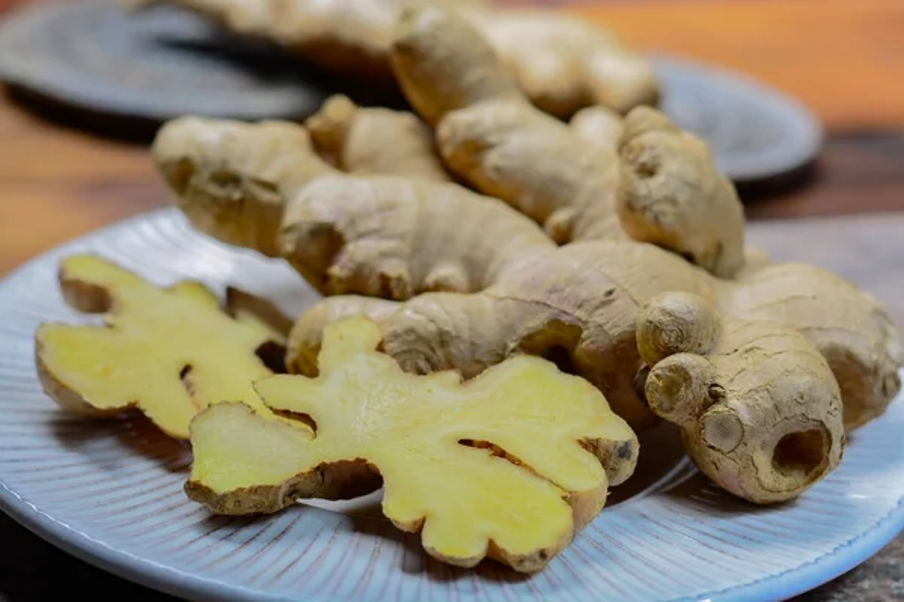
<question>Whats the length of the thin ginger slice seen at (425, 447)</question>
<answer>3.4 inches</answer>
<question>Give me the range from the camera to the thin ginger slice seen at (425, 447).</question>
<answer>13.7 inches</answer>
